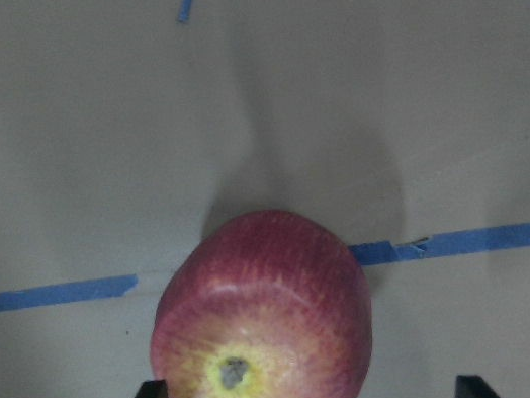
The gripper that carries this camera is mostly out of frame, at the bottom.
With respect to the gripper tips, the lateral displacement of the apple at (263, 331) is 0.015 m left.
